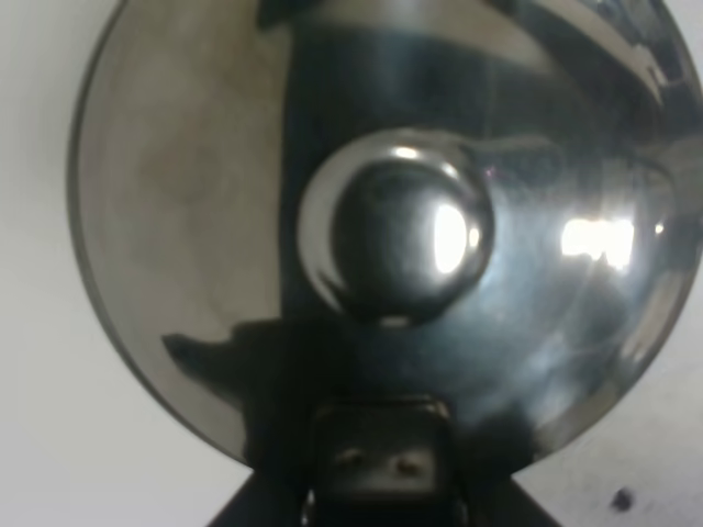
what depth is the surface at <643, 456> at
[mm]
roughly 293 mm
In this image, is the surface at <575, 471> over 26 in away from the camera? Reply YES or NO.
NO
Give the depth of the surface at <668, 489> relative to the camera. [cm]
roughly 29 cm
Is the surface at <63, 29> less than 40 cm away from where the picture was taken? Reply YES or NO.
YES
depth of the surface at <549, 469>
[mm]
roughly 305 mm
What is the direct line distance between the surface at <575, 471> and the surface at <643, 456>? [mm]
roughly 30 mm
